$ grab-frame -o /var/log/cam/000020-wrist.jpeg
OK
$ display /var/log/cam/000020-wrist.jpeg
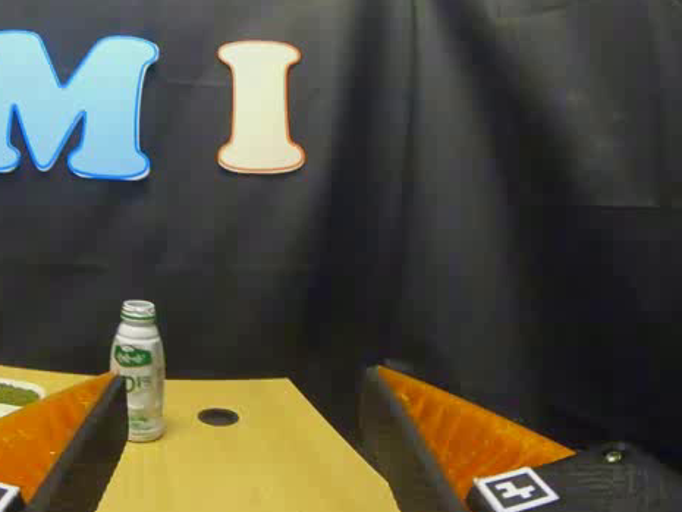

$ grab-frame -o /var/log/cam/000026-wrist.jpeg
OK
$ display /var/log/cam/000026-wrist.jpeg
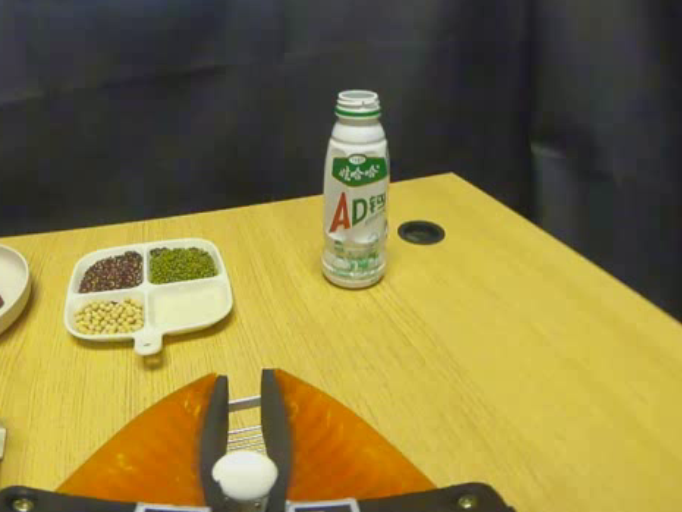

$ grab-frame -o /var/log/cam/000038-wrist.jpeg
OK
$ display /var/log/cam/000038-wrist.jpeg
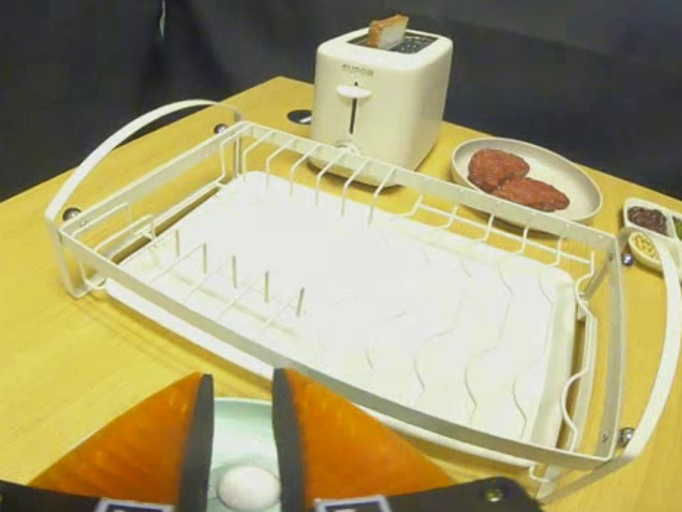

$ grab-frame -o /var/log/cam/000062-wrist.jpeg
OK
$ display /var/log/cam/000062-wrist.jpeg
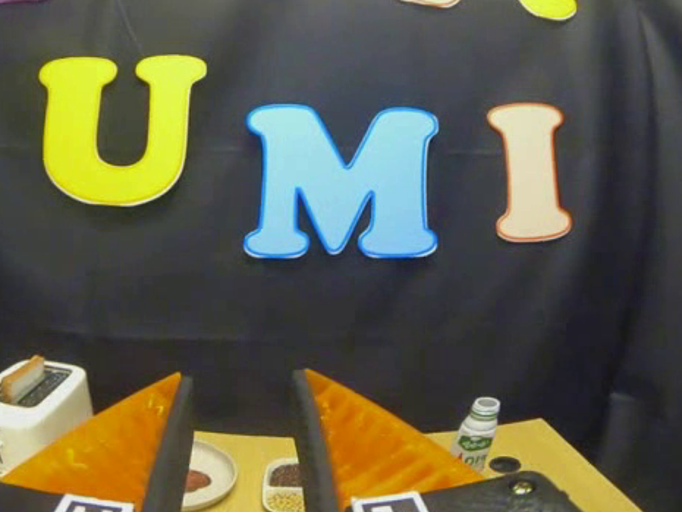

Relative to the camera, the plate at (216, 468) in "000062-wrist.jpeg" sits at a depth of 25.8 inches.
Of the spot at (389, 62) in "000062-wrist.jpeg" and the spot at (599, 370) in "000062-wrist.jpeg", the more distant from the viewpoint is the spot at (599, 370) in "000062-wrist.jpeg".
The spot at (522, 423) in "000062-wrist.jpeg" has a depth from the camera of 33.8 inches.
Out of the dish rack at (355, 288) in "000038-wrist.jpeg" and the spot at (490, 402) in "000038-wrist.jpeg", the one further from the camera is the dish rack at (355, 288) in "000038-wrist.jpeg".
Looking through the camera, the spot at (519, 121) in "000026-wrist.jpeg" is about 33.4 inches away.
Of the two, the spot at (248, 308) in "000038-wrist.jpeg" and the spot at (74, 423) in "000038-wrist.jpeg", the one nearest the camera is the spot at (74, 423) in "000038-wrist.jpeg".
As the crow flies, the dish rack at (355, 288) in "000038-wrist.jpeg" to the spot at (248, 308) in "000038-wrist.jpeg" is 3.5 inches.
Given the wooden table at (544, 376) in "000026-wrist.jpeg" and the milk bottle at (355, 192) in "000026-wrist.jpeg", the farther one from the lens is the milk bottle.
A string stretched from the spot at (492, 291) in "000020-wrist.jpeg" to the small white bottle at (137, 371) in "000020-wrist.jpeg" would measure 23.7 inches.
